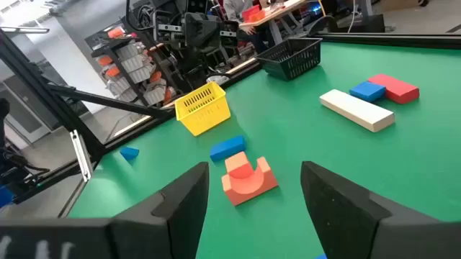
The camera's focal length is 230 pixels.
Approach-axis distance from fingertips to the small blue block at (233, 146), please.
approximately 0.252 m
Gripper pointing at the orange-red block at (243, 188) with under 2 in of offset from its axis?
no
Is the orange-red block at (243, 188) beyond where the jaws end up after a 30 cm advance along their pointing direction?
no
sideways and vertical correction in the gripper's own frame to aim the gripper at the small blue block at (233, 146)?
left: 0.009 m / down: 0.103 m
